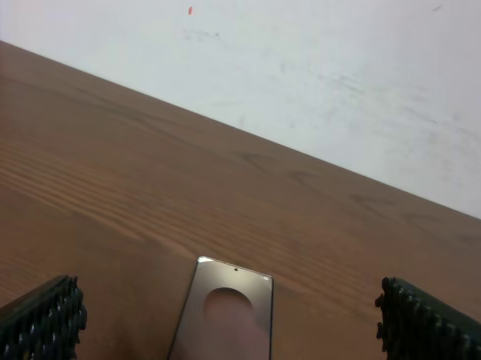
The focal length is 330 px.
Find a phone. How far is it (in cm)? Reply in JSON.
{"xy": [223, 329], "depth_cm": 26.6}
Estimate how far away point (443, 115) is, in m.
0.560
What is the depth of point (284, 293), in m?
0.319
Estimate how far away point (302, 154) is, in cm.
61.0
